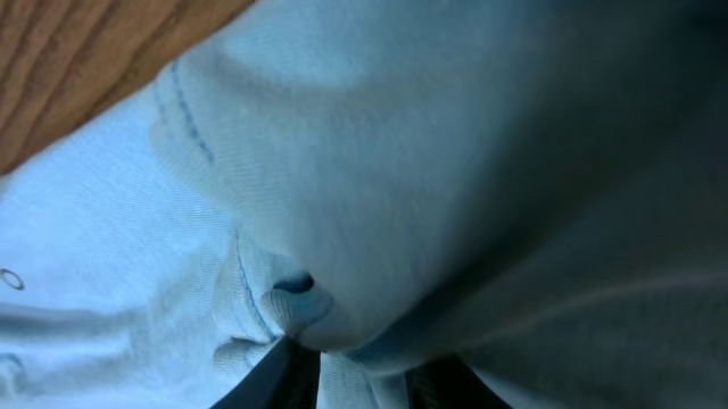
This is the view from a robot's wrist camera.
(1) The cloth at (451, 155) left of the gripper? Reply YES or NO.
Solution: NO.
